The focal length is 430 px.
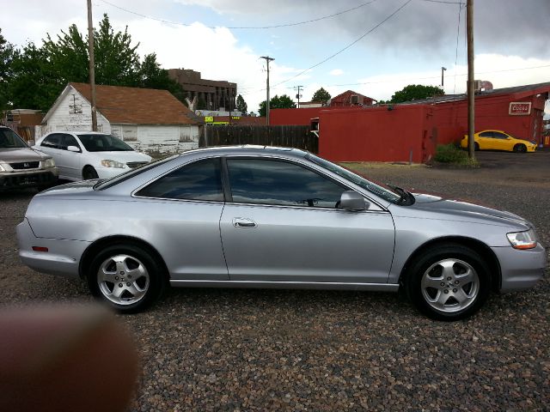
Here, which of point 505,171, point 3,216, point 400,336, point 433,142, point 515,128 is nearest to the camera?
point 400,336

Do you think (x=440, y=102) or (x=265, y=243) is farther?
(x=440, y=102)

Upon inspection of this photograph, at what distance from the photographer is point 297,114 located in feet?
165

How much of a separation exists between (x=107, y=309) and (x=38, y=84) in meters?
45.0

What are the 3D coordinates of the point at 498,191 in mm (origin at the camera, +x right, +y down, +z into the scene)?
(5835, -371, 11250)

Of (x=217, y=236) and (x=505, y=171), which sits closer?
(x=217, y=236)

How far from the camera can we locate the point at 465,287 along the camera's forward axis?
143 inches

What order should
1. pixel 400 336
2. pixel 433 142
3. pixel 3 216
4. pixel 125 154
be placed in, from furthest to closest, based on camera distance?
1. pixel 433 142
2. pixel 125 154
3. pixel 3 216
4. pixel 400 336

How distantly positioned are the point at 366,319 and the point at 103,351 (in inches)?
83.3

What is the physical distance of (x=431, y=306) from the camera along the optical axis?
141 inches

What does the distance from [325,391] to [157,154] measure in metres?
27.3

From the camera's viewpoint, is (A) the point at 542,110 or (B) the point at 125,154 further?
(A) the point at 542,110

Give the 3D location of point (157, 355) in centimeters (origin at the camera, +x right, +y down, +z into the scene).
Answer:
(-85, 109, 313)

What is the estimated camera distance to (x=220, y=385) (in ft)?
9.06

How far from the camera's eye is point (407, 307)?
12.8 feet

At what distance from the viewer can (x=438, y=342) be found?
3.30 metres

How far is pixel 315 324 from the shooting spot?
3621 millimetres

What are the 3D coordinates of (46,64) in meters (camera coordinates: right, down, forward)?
(-20.51, -12.71, 38.66)

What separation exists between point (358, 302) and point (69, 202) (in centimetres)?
279

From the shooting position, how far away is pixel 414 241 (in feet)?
11.5

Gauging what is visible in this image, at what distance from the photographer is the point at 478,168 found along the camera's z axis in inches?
720

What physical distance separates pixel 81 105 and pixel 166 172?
28.6 meters

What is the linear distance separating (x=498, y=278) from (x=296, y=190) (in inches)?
71.6
